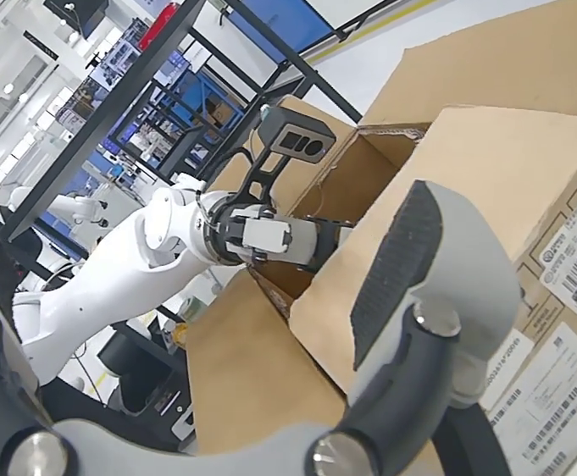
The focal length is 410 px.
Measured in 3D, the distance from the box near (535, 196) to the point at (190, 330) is 0.389 meters.
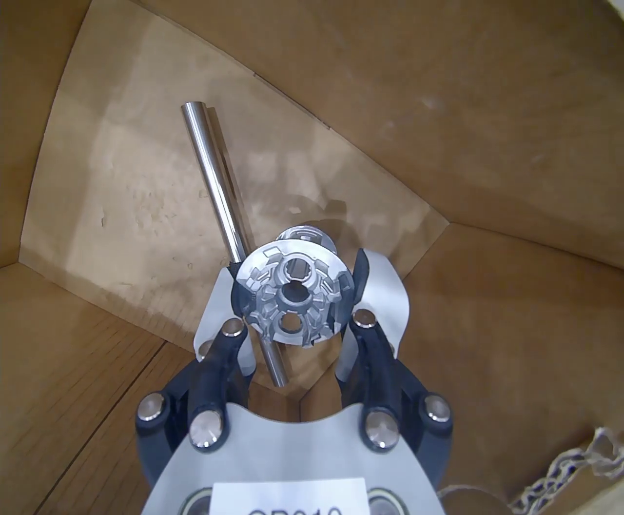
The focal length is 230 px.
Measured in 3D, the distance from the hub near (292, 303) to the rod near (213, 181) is 0.097 meters.
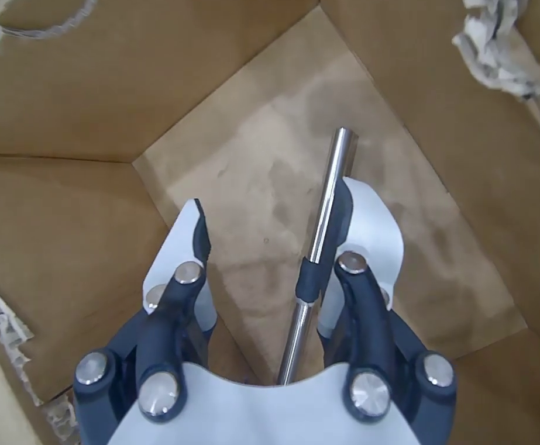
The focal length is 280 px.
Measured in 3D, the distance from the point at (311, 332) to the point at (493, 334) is 0.135 meters.
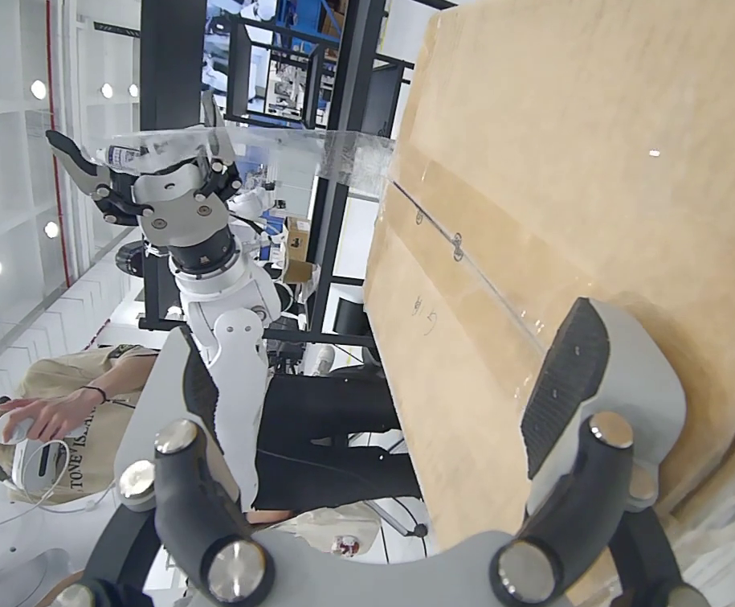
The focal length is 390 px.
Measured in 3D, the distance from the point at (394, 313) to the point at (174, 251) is 0.235 meters.
